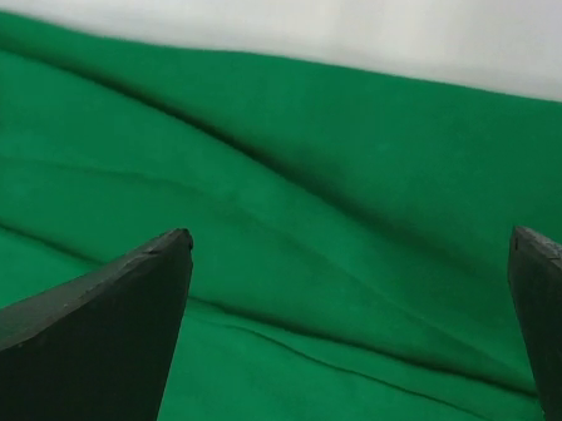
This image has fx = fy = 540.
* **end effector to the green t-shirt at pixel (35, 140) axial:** 121 mm
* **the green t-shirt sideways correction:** left 172 mm
